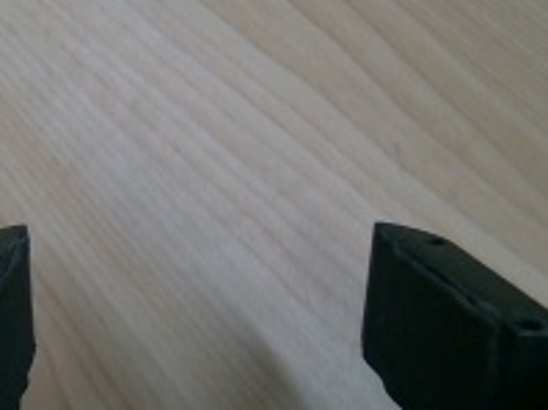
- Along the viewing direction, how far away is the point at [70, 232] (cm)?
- Relative to the camera, the point at [70, 232] sits at a depth of 12.3 cm.
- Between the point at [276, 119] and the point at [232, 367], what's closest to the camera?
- Of the point at [276, 119] and the point at [232, 367], the one in front from the camera's view is the point at [232, 367].
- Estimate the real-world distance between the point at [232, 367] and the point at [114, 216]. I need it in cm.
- A straight line from the point at [232, 367] to the point at [114, 216] would be 4.1 cm long.
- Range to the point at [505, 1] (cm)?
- The camera is separated from the point at [505, 1] by 19.1 cm.
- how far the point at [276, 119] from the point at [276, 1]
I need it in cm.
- A straight line from the point at [276, 119] to the point at [276, 1] would be 3.7 cm long.
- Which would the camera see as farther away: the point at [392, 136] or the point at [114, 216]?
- Looking at the point at [392, 136] and the point at [114, 216], the one further back is the point at [392, 136].
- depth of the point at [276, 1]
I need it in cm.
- The camera sees the point at [276, 1] at a depth of 16.7 cm.
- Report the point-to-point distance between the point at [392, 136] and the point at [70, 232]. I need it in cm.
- The segment joining the point at [392, 136] and the point at [70, 232] has a length of 8.4 cm.
